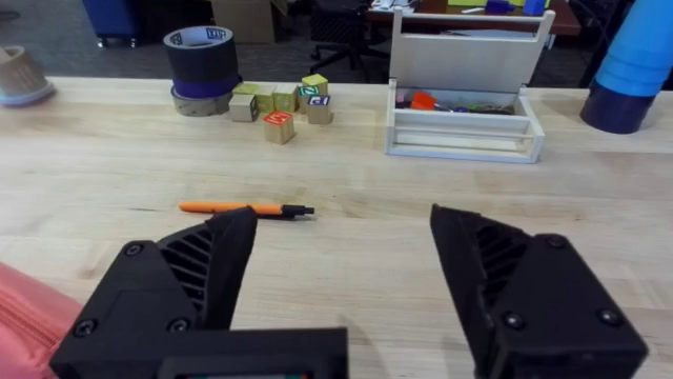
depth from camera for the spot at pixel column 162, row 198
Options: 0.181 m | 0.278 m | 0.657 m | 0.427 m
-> 0.427 m
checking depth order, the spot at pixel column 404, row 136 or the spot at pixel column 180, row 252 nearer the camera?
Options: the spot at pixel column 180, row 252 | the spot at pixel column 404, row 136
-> the spot at pixel column 180, row 252
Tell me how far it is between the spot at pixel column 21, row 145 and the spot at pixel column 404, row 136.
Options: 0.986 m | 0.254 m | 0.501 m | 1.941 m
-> 0.501 m
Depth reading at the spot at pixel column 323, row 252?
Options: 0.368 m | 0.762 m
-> 0.368 m
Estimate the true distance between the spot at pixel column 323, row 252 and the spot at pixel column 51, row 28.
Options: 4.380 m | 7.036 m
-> 4.380 m
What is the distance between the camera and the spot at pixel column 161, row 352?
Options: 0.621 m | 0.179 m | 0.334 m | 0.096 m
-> 0.096 m
